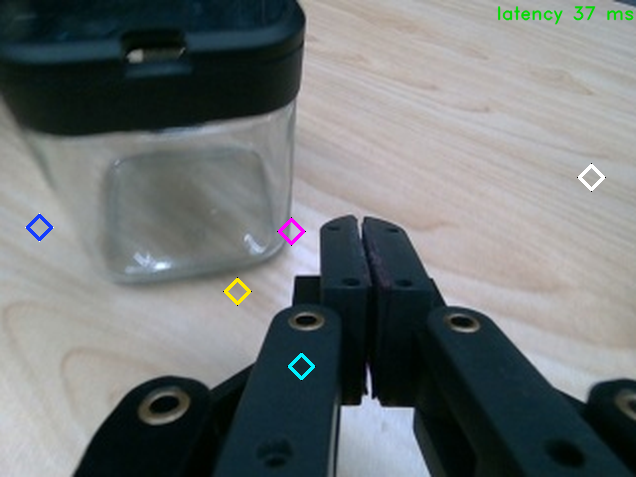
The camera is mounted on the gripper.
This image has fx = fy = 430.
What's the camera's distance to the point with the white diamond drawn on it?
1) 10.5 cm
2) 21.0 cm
2)
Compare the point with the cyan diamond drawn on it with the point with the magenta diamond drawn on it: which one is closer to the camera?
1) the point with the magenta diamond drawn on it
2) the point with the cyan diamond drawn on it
2)
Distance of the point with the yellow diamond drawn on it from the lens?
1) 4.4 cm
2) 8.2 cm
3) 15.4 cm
3)
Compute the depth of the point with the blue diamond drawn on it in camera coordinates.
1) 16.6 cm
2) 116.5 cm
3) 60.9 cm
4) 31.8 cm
1)
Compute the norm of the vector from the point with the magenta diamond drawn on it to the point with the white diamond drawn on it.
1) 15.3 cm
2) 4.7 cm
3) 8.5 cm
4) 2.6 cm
1)
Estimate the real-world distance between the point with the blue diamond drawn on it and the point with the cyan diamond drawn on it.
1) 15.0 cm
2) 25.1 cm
1)
